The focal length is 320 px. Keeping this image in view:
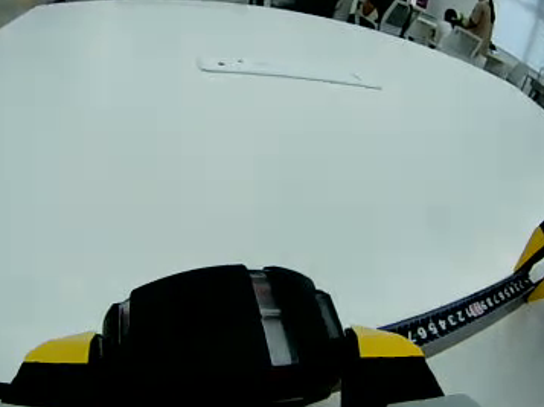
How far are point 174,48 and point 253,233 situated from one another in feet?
1.21

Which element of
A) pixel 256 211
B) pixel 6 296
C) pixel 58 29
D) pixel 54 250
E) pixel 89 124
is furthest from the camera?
pixel 58 29

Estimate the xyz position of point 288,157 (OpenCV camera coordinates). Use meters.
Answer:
(0.015, -0.040, 0.286)

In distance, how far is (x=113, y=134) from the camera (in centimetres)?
25.7

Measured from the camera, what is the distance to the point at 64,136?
9.53 inches

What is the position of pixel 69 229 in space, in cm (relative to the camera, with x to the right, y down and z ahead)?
(-13.0, 1.9, 17.9)

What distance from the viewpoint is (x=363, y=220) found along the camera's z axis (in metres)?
0.25

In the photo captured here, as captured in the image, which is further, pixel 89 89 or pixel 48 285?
pixel 89 89

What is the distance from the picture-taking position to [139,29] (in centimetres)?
49.0

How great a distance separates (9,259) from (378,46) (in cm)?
86.8

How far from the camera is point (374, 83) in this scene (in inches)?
19.67

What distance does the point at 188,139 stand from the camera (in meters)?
0.28

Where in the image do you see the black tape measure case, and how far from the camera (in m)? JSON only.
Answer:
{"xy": [224, 345], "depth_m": 0.074}

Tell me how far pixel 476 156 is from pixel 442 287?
276 millimetres

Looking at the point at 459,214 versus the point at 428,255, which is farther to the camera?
the point at 459,214

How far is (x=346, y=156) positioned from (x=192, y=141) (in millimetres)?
148

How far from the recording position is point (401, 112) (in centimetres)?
43.4

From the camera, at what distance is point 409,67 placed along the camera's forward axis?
0.66 metres
